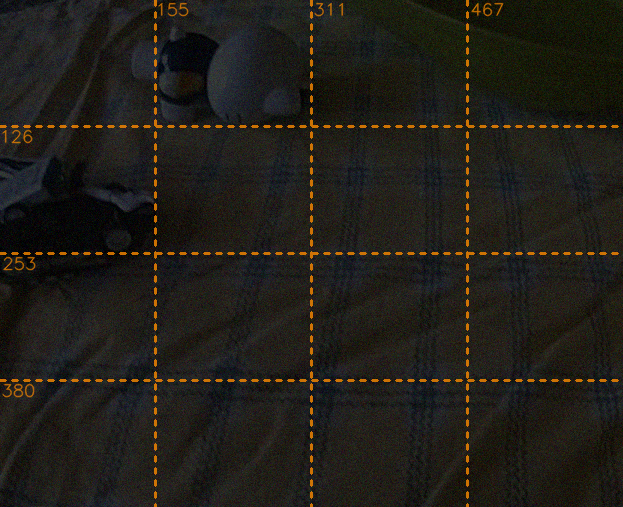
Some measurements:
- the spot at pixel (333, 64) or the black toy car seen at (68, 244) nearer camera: The black toy car seen at (68, 244)
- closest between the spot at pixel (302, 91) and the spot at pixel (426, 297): The spot at pixel (426, 297)
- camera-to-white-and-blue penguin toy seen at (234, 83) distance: 22.9 cm
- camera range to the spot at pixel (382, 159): 23.1 cm
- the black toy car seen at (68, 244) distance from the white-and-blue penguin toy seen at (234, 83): 9.0 cm
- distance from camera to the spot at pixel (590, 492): 13.9 cm
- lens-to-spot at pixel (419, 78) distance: 26.6 cm
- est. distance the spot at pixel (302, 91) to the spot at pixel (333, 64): 4.1 cm
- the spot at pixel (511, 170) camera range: 22.2 cm
